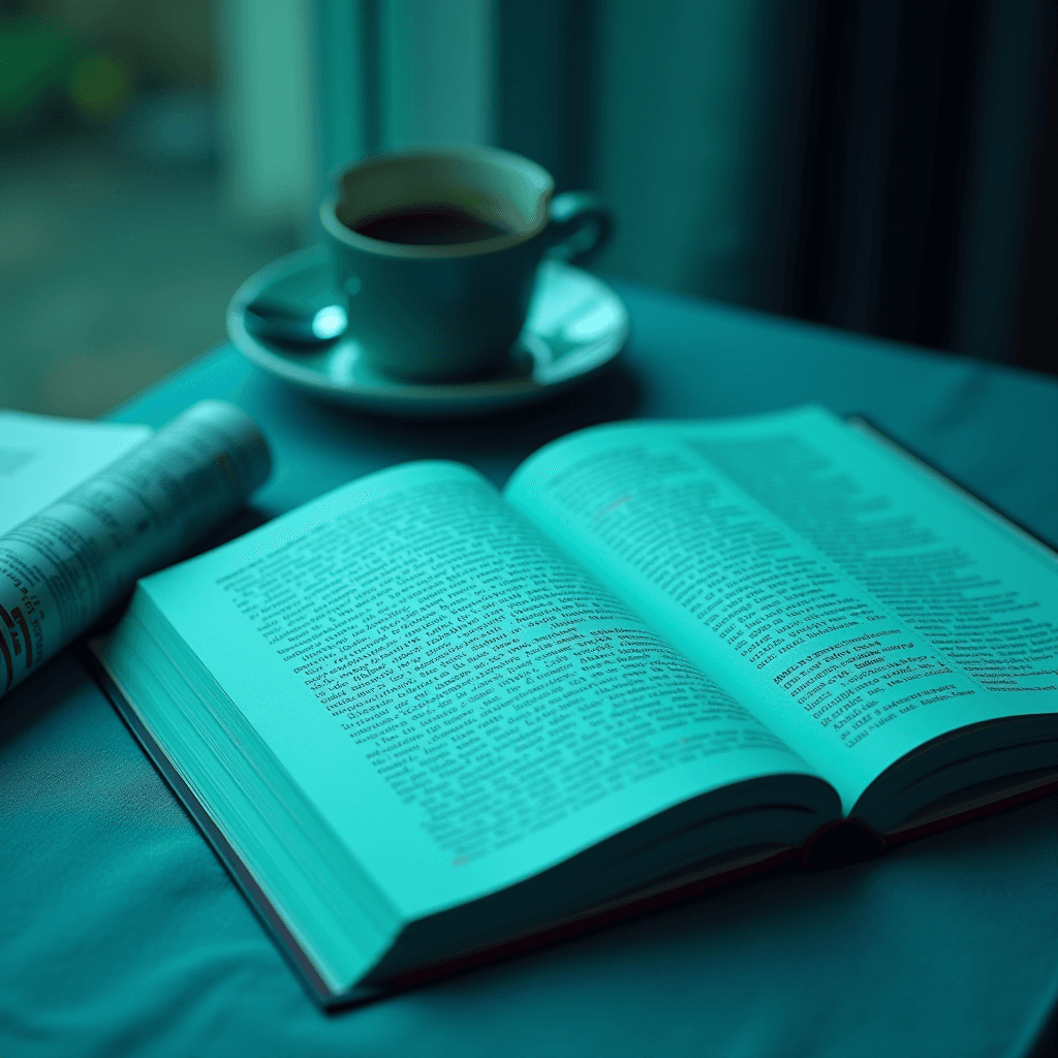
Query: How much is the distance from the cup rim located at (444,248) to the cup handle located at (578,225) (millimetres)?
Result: 94
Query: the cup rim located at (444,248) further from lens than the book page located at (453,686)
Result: Yes.
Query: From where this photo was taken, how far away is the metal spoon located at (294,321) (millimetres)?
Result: 665
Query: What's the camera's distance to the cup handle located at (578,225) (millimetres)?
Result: 683
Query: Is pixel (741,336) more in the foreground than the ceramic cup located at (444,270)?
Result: No.
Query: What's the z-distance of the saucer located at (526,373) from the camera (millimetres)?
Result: 649
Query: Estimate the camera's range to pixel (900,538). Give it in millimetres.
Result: 561
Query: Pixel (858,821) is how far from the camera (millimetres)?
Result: 473
